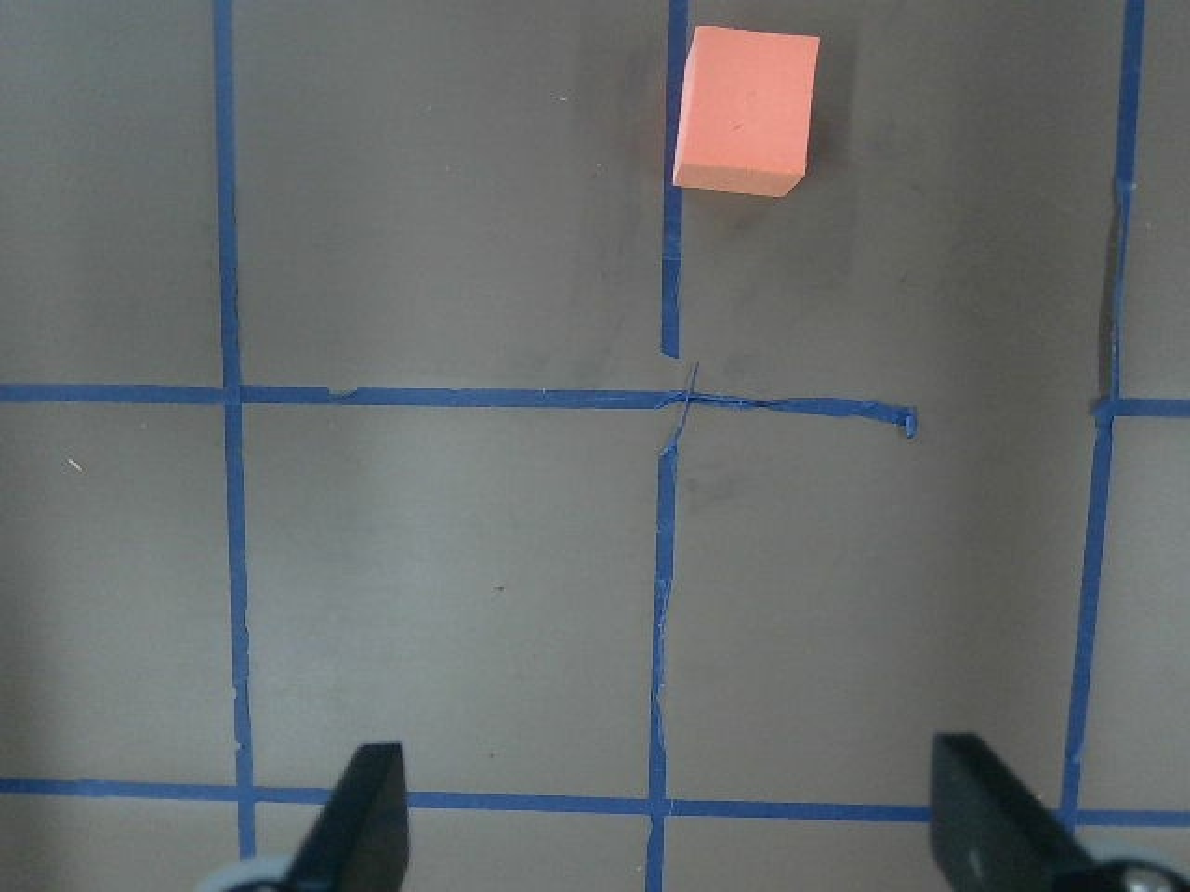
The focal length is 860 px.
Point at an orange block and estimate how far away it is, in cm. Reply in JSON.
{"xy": [746, 108], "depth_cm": 40.2}
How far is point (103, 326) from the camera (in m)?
0.484
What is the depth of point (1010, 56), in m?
0.450
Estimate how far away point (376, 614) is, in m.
0.499
